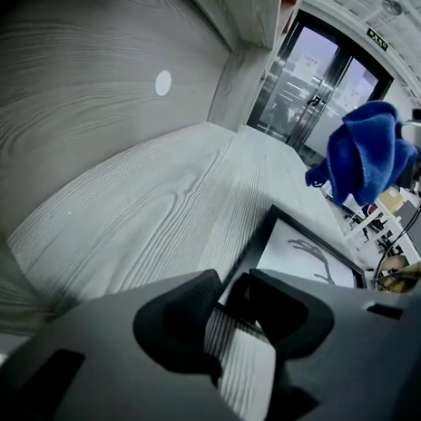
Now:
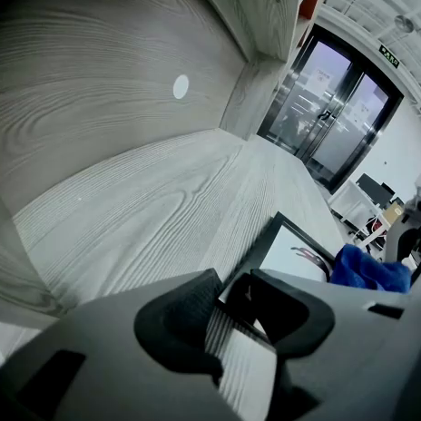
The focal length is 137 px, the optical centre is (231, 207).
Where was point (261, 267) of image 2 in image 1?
[259, 266]
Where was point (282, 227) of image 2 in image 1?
[278, 220]
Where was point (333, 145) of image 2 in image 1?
[324, 131]
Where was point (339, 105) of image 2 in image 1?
[329, 90]
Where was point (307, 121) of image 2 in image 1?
[296, 107]
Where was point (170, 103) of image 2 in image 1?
[153, 102]
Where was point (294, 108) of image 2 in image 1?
[283, 95]
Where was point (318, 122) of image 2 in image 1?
[309, 109]
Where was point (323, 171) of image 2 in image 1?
[316, 156]
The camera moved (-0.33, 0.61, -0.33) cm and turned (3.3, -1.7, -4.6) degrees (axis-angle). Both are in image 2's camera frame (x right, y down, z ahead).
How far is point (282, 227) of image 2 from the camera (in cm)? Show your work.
In image 1: (278, 220)
Lens distortion: small
Corrected for the turn = (278, 220) rotated by (-3.3, 1.7, 4.6) degrees = (281, 232)
Parallax in y = 232 − 227 = 5 px, too small to triangulate
Depth by eye ≈ 18.7 cm
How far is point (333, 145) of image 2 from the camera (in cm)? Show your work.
In image 1: (324, 131)
Lens distortion: too large to triangulate
Depth by eye ≈ 190.2 cm
